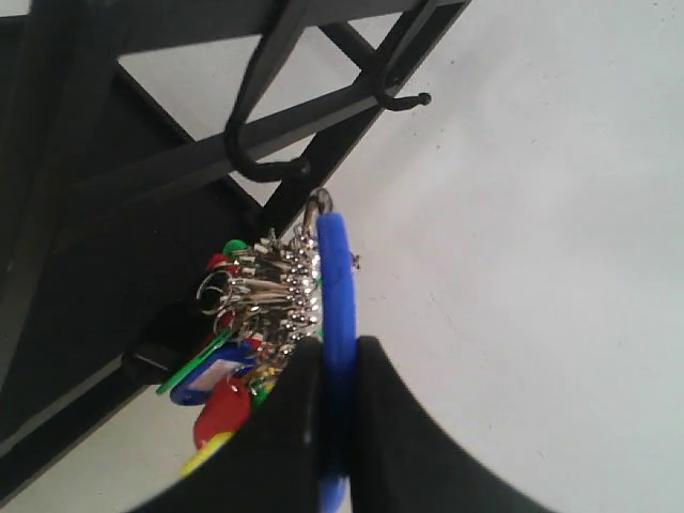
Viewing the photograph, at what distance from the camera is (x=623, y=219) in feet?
1.178

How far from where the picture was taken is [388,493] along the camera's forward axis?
0.204 ft

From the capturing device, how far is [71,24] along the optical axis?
7.5cm

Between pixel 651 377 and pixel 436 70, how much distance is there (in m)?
0.283

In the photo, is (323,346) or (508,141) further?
(508,141)

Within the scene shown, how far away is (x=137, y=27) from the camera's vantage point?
8.3cm

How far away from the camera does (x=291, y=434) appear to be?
77 mm

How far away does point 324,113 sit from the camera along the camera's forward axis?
20.9 centimetres

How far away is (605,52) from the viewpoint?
1.044ft

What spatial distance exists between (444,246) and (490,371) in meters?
0.129

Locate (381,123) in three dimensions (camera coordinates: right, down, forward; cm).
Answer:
(3.1, -8.5, 40.4)

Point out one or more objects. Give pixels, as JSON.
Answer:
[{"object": "hook", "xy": [260, 172]}]

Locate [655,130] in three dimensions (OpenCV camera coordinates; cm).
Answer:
(19.3, -6.4, 32.6)

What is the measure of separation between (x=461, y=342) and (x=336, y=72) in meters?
0.256

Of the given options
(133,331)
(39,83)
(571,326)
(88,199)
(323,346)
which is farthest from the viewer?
(571,326)

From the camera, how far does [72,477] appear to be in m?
0.383

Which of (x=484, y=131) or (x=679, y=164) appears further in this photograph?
(x=484, y=131)

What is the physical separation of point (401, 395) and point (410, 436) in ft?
0.041
